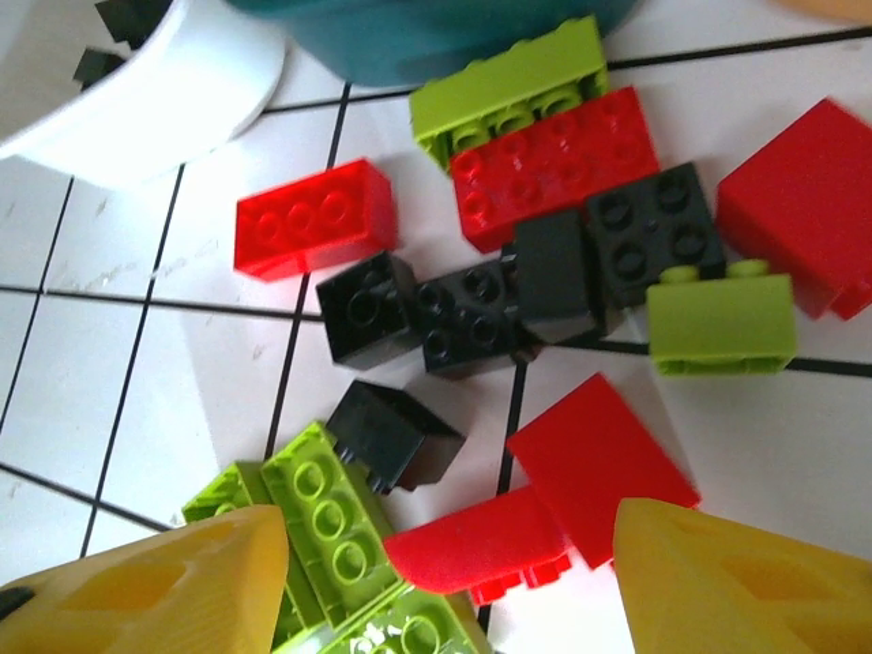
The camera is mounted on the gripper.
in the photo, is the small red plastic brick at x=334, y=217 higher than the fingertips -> yes
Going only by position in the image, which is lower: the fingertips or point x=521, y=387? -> the fingertips
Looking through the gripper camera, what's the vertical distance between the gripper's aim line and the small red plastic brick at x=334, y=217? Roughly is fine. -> up: 21 mm
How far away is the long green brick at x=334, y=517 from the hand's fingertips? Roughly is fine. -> 107 mm
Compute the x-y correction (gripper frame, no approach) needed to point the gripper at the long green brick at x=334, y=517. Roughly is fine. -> left: 38 mm / down: 70 mm
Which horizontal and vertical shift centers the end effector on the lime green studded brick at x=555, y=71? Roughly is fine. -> right: 34 mm / up: 71 mm
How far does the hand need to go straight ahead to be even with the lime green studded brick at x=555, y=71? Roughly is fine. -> 112 mm
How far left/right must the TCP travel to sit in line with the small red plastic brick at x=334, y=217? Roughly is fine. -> left: 40 mm
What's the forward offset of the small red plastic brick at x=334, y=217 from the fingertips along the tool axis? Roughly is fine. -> 131 mm
